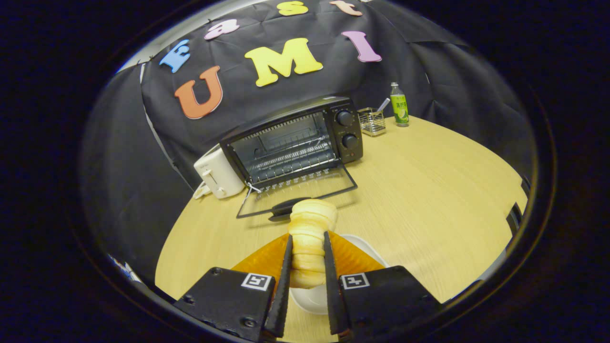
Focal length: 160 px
the surface at [371, 211] depth from viewpoint:
0.245 m
camera-to-green bottle seen at [399, 110] distance:
0.438 m
closer one (the surface at [365, 97], the plate seen at [367, 247]):
the plate seen at [367, 247]
the food seen at [310, 238] observed depth:
0.128 m
viewer distance to the surface at [229, 243]:
0.276 m
nearer to lens (the surface at [262, 138] / the surface at [386, 189]):
the surface at [386, 189]
sensor-to-surface at [229, 139] distance:
0.314 m
lens-to-surface at [315, 249] distance:
0.119 m
